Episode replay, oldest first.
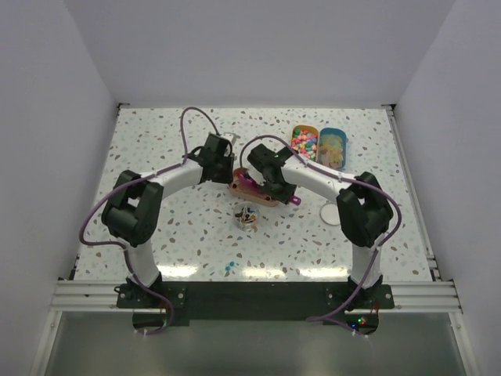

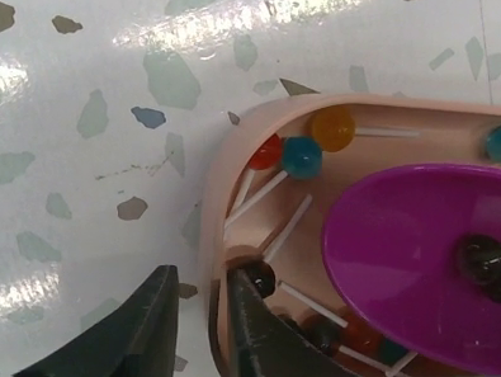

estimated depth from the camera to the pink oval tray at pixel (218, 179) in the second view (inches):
6.1
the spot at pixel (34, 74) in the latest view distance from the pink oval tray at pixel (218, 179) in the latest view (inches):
2.6
